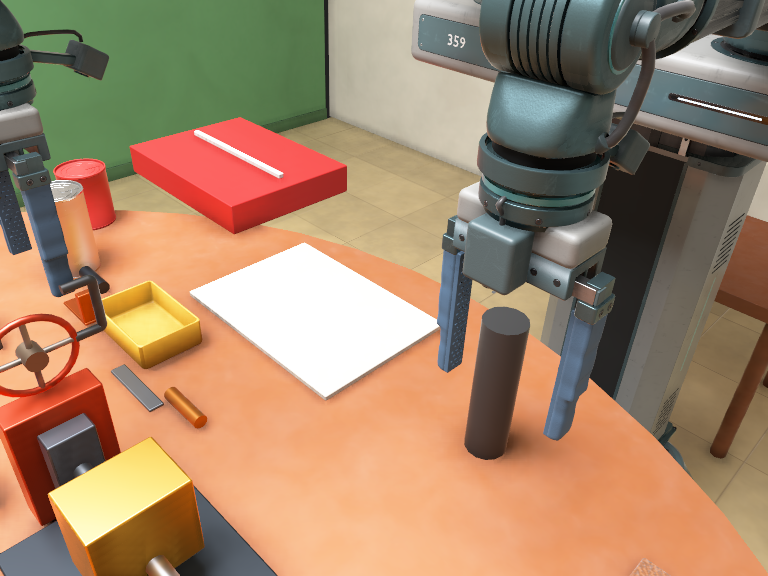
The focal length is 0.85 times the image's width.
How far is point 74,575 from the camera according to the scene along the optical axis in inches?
21.16

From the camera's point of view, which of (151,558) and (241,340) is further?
(241,340)

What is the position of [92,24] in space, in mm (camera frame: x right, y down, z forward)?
(-1150, -1040, 2606)

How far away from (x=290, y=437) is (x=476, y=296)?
5.384ft

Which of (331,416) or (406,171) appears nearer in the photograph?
(331,416)

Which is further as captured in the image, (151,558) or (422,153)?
(422,153)

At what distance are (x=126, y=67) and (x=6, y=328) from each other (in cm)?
259.7

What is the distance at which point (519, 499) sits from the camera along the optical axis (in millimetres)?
630

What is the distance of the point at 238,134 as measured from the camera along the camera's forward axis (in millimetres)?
1254

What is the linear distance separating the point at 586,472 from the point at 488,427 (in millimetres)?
113

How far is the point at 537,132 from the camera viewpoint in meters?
0.324

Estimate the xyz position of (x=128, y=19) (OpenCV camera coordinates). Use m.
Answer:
(-1.043, -1.096, 2.697)

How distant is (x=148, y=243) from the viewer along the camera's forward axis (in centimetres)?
100.4

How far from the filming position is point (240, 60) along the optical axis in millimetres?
3149

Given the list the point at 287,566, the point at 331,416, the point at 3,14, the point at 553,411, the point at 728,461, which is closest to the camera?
the point at 553,411

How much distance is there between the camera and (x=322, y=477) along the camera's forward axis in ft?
2.114

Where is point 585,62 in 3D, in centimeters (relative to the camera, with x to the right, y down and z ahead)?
(9.0, -10.0, 29.4)

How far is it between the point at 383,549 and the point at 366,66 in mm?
3103

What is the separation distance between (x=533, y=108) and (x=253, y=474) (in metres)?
0.464

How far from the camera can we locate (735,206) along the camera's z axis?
1013mm

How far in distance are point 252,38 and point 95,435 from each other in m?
2.935

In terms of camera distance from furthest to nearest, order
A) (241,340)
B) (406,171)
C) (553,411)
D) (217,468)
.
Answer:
(406,171) > (241,340) > (217,468) > (553,411)

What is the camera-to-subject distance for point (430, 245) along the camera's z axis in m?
2.550
